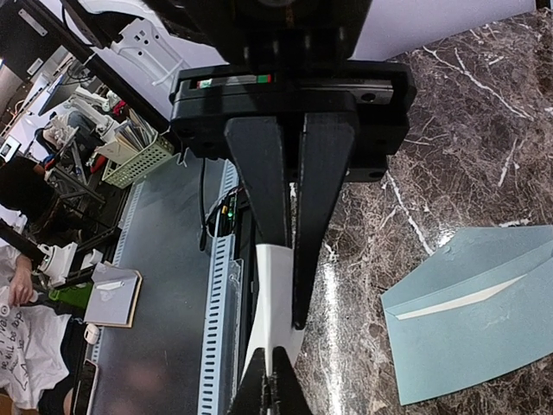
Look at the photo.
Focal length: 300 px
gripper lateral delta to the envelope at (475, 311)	right: 21.1 centimeters
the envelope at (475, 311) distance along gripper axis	10.9 centimeters
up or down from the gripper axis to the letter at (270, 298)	up
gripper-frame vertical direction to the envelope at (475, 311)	down
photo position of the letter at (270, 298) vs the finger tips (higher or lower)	higher
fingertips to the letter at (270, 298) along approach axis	0.7 centimeters
